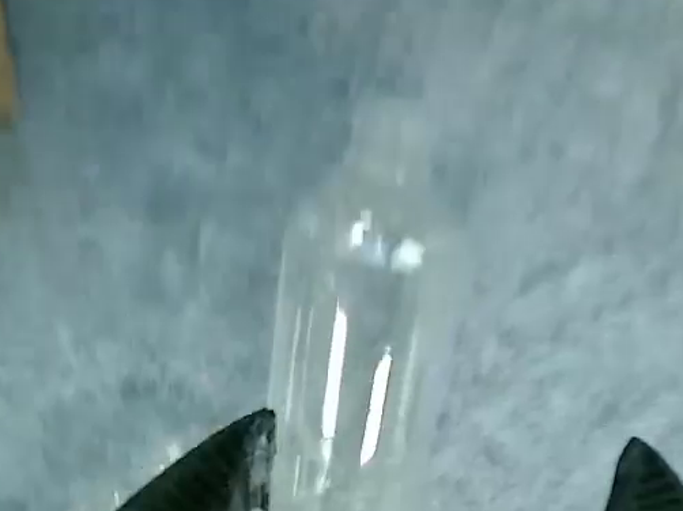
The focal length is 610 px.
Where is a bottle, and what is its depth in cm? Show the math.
Position in the image: (373, 268)
Edge pixels: (274, 345), (444, 365)
Span in the image = sqrt((444 - 274)^2 + (365 - 345)^2) = 171 px
Real span ≈ 4.8 cm
Distance = focal length * real span / span in the image = 610 * 4.8 / 171 = 17.1 cm
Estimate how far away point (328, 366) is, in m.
0.17
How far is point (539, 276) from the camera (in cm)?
16.2
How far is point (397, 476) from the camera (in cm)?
18.4
